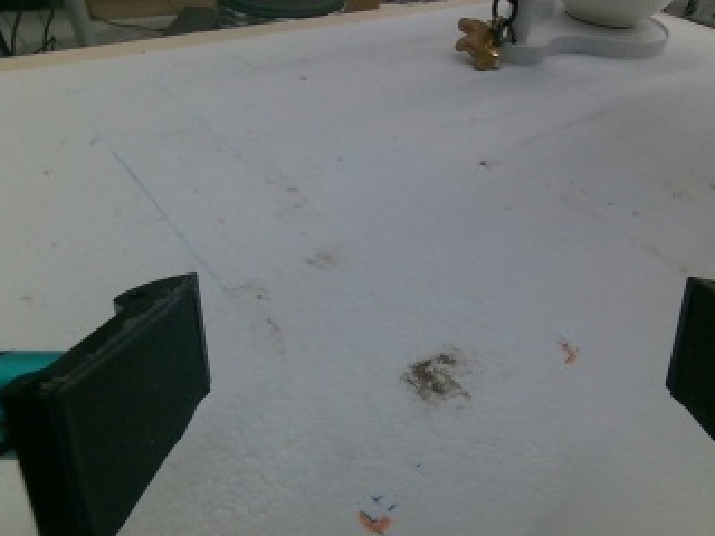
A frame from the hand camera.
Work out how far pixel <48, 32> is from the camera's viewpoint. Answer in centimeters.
Looks like 183.5 cm.
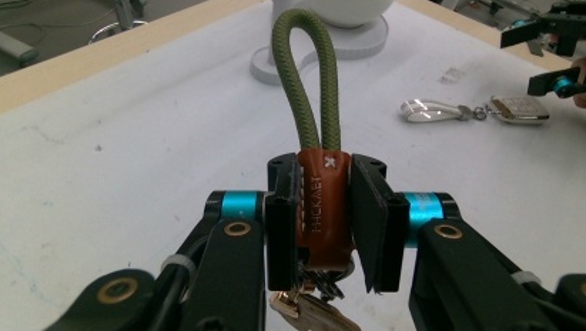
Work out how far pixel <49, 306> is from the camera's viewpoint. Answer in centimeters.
Looks like 19.3 cm.
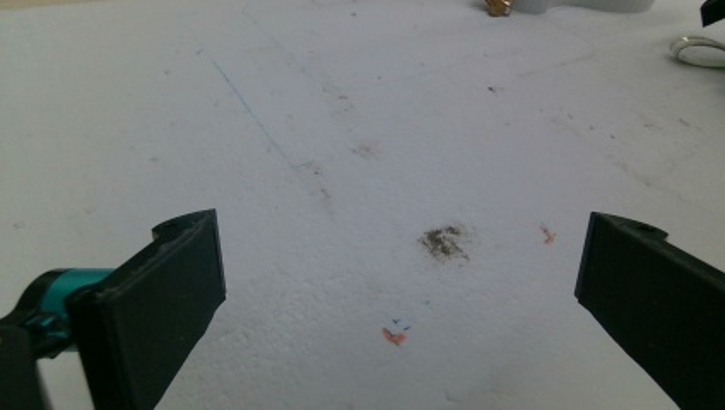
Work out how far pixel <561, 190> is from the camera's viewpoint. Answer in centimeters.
Looks like 21.2 cm.
